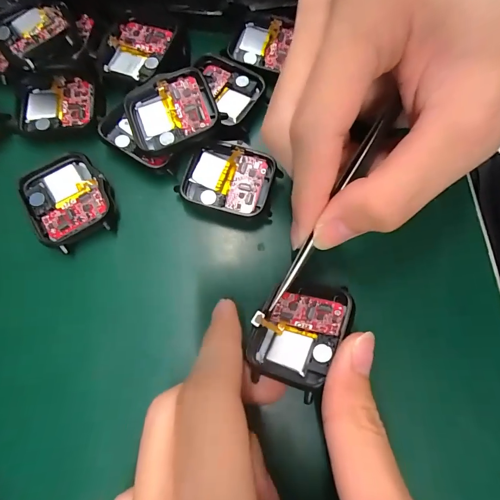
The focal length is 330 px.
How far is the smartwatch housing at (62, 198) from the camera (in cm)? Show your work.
Edges: (29, 172), (69, 253)
Physical size ≈ 4.4 cm
Size in pixels = √((69 − 29)² + (253 − 172)²) = 90 px
Depth = focal length × physical size / size in pixels = 330 × 4.4 / 90 = 16.1 cm
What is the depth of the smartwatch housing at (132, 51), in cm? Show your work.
Edges: (104, 39), (163, 59)
Physical size ≈ 3.4 cm
Size in pixels = √((163 − 104)² + (59 − 39)²) = 62 px
Depth = focal length × physical size / size in pixels = 330 × 3.4 / 62 = 18.1 cm
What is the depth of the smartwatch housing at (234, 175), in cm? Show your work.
Edges: (189, 162), (269, 194)
Physical size ≈ 4.3 cm
Size in pixels = √((269 − 189)² + (194 − 162)²) = 86 px
Depth = focal length × physical size / size in pixels = 330 × 4.3 / 86 = 16.5 cm
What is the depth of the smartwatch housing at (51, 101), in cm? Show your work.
Edges: (17, 104), (95, 104)
Physical size ≈ 4.2 cm
Size in pixels = 95 − 17 = 78 px
Depth = focal length × physical size / size in pixels = 330 × 4.2 / 78 = 17.8 cm
